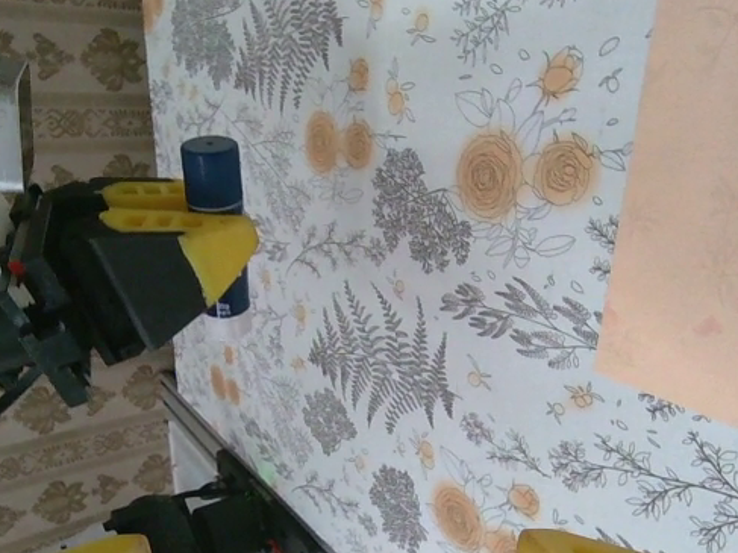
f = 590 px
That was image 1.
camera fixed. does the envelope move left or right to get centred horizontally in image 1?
left
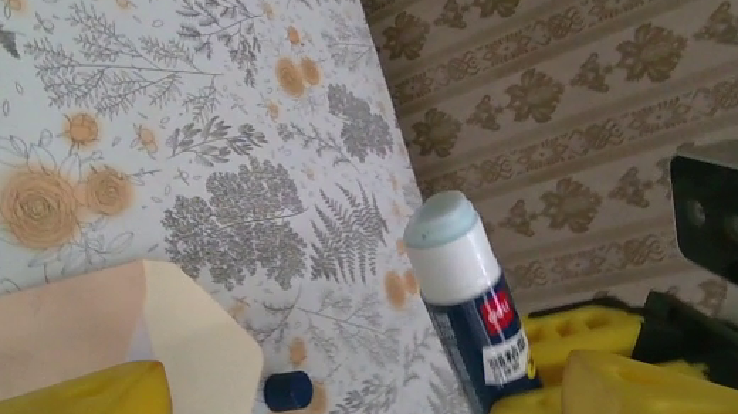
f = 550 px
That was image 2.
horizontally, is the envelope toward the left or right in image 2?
left
